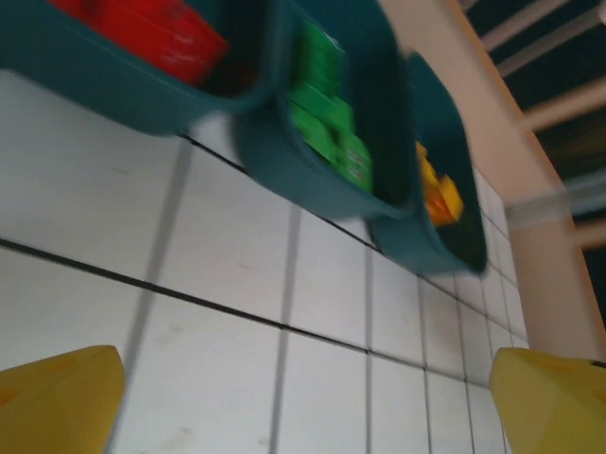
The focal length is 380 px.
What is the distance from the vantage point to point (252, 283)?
249mm

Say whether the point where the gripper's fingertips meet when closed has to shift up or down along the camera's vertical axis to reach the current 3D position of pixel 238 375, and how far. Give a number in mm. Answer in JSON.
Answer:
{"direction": "down", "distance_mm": 53}

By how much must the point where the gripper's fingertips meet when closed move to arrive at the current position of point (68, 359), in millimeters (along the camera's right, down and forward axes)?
(-53, -5, -12)

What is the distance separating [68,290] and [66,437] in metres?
0.114

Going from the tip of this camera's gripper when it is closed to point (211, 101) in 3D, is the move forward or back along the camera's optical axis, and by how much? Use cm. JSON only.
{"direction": "forward", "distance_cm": 8.3}

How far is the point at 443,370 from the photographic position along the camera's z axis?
0.409m

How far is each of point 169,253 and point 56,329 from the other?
6.6cm

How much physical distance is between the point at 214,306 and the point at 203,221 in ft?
0.173

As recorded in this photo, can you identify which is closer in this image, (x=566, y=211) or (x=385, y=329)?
(x=385, y=329)

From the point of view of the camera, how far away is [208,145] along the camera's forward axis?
253 millimetres

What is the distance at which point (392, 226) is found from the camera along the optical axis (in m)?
0.340

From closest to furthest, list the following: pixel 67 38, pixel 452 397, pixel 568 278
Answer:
pixel 67 38, pixel 452 397, pixel 568 278

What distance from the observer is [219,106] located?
18.0cm

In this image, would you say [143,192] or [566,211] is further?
[566,211]

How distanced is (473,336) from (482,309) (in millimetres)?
64

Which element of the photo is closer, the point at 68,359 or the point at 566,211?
the point at 68,359

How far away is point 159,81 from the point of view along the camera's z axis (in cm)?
15.9

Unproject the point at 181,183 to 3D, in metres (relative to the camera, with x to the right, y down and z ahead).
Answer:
(-0.073, -0.028, 0.229)

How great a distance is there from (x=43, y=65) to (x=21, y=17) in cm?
2.9

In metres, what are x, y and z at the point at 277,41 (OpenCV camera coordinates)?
(-0.014, -0.114, 0.226)

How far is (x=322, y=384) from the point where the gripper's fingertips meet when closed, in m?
0.194

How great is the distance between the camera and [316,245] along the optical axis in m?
0.308

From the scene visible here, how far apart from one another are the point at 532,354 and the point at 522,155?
70.7 centimetres

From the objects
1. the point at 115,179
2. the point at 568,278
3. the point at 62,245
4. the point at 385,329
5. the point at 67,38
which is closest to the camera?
the point at 67,38

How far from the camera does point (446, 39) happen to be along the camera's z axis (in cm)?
48.5

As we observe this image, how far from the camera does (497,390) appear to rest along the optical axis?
3.58 inches

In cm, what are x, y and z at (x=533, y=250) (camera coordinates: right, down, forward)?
(48.4, 4.4, 77.4)
